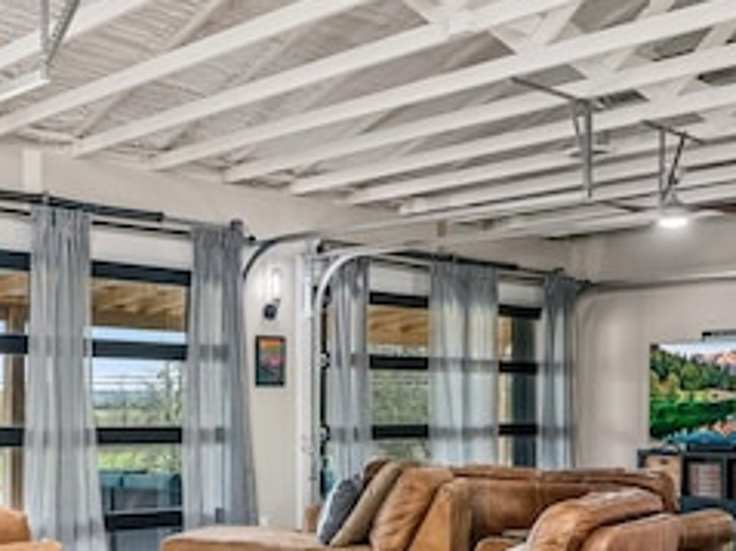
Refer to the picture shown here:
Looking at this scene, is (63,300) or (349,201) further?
(349,201)

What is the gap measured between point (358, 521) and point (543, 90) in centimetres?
246

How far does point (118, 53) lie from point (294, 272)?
9.77 feet

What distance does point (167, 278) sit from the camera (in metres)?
7.77

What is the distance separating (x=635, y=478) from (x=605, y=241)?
4945 mm

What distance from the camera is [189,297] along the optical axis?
778cm

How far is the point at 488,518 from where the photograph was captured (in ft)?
22.4

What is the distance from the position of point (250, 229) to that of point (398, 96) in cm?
260

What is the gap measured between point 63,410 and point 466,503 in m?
2.44

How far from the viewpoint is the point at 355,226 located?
9.28m

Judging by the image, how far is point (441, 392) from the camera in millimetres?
9885

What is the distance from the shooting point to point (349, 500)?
251 inches

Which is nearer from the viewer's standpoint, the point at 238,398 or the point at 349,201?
the point at 238,398

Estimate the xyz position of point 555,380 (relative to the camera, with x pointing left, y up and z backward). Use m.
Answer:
(-1.73, -1.01, -11.08)

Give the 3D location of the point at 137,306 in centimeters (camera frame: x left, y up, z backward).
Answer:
(157, -21, -765)

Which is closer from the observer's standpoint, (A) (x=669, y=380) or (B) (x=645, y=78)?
(B) (x=645, y=78)

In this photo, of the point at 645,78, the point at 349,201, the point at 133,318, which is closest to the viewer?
the point at 645,78

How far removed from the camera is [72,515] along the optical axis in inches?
261

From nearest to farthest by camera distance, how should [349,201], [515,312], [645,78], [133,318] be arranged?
[645,78]
[133,318]
[349,201]
[515,312]

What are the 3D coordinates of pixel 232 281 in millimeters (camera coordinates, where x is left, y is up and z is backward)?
(953, -45, -7963)

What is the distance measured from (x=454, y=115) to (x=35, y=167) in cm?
254

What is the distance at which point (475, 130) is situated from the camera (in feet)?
27.4

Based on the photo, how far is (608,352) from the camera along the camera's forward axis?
11.4 m
